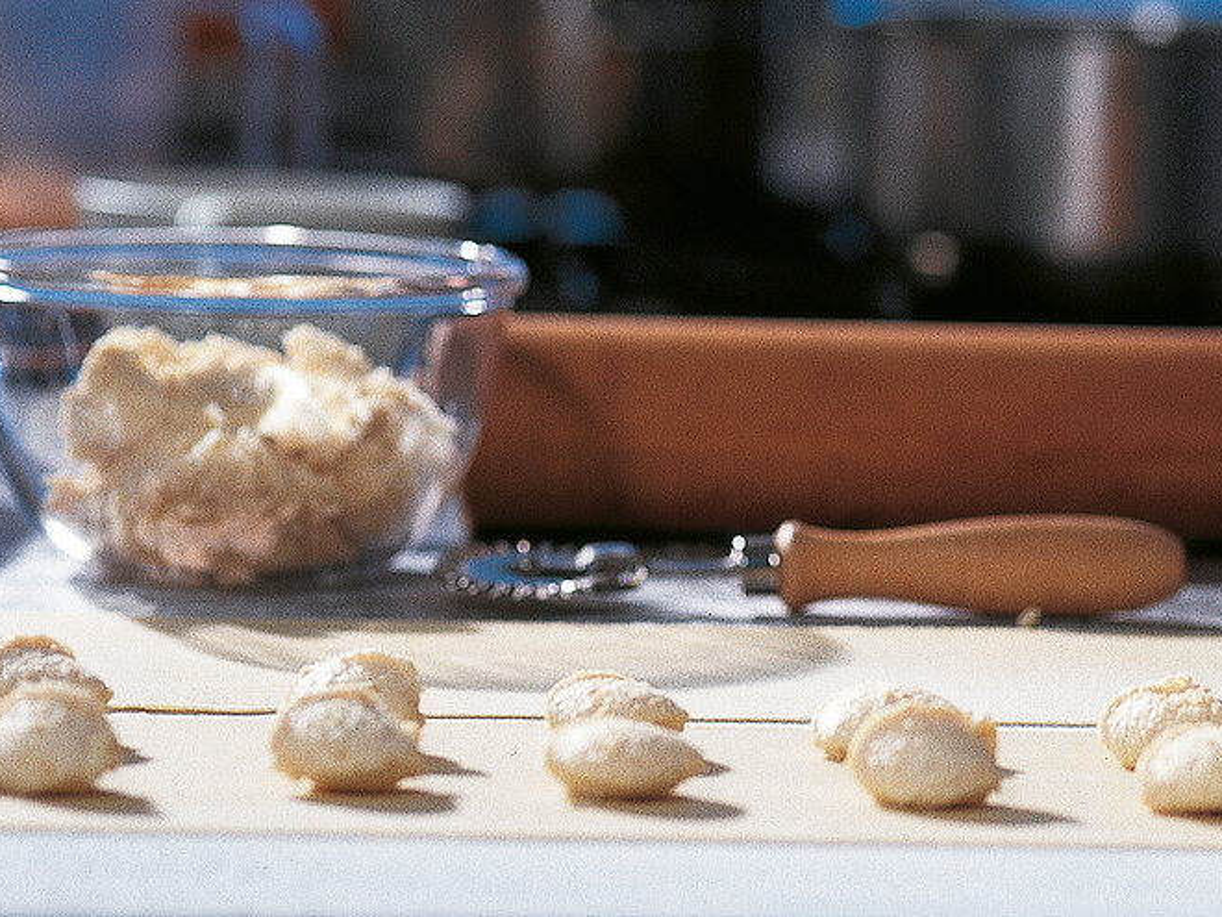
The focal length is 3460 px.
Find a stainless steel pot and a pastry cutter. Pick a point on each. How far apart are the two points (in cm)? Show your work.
Stainless steel pot: at (1119, 149), depth ≈ 123.1 cm
Pastry cutter: at (871, 565), depth ≈ 82.8 cm
Offset across the image ≈ 16.0 cm
Depth offset = 123.1 - 82.8 = 40.3 cm
Distance = √(offset across the image² + depth offset²) = √(16.0² + 40.3²) = 43.4 cm
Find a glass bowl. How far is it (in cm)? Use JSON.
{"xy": [230, 389], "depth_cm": 82.5}
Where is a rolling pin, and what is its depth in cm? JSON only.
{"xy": [971, 428], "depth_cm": 93.4}
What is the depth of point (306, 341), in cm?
84.4
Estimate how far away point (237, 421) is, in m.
0.82
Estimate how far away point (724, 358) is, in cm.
93.8
